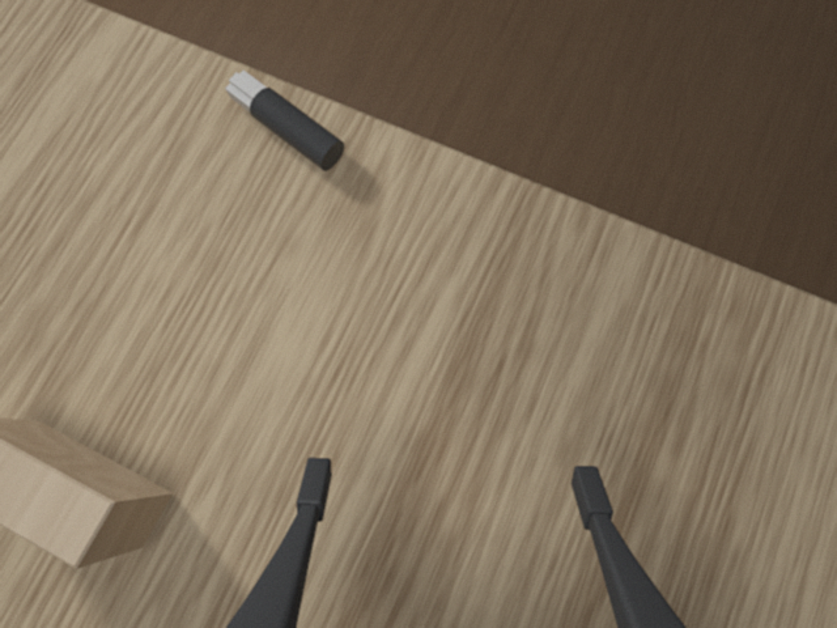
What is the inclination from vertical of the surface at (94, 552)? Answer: 0°
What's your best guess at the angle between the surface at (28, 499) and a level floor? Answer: 0°
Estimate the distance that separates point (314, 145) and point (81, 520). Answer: 16 cm
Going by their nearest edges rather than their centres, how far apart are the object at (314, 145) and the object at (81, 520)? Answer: 14 cm
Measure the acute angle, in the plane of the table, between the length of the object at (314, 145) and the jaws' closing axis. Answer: 37°
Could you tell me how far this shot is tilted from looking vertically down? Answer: 14°
